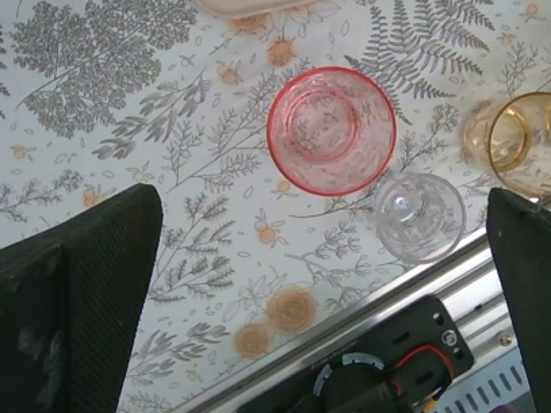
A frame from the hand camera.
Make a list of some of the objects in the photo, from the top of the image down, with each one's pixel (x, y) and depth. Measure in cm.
small clear glass: [332, 130]; 43.2 cm
small clear glass: [420, 217]; 43.8 cm

